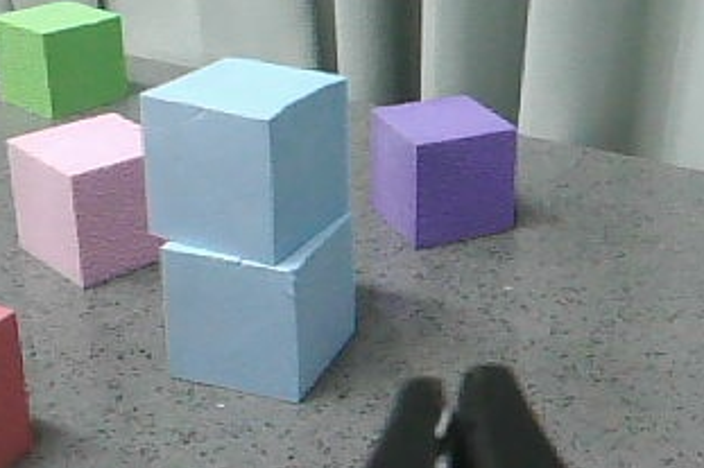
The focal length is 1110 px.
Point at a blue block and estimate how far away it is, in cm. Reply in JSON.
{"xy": [245, 139], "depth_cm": 41.8}
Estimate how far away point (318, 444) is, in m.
0.43
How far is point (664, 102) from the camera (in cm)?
73.1
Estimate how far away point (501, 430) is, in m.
0.10
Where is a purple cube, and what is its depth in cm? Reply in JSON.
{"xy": [442, 179], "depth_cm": 57.5}
